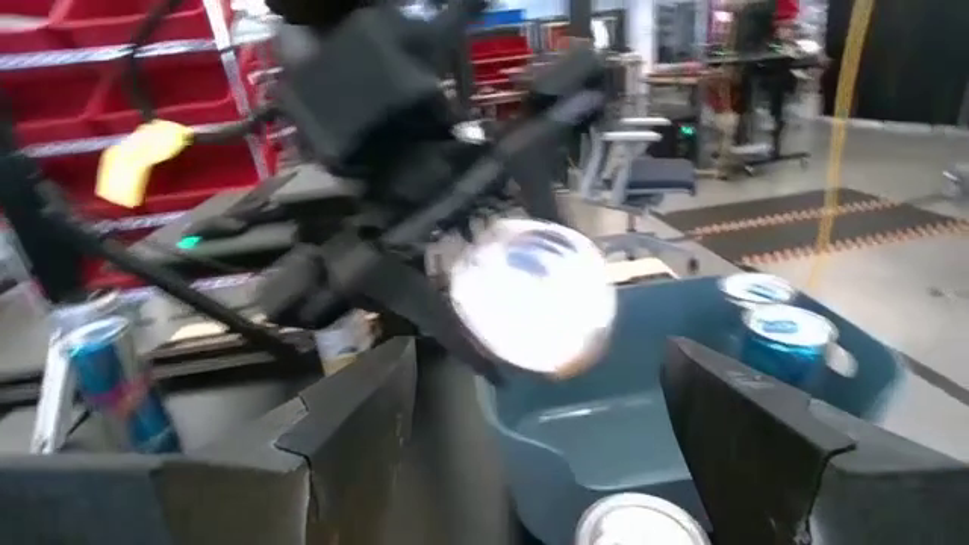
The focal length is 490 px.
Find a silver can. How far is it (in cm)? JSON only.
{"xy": [630, 520], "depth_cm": 22.2}
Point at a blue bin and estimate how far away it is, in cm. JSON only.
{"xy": [583, 429], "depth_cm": 45.4}
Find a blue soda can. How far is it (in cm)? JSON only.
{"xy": [115, 386], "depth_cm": 45.1}
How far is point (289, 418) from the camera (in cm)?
6.7
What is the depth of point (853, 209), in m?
3.292
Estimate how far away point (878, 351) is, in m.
0.317
